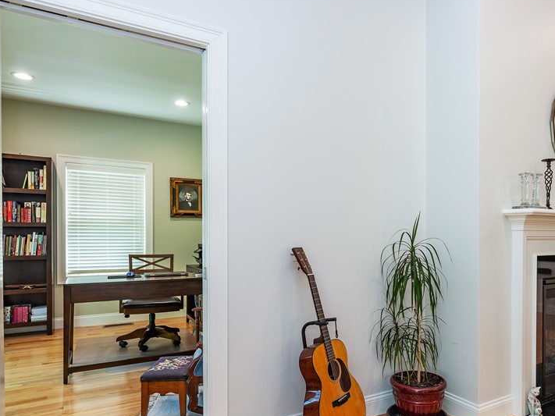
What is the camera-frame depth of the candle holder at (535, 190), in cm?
233.1
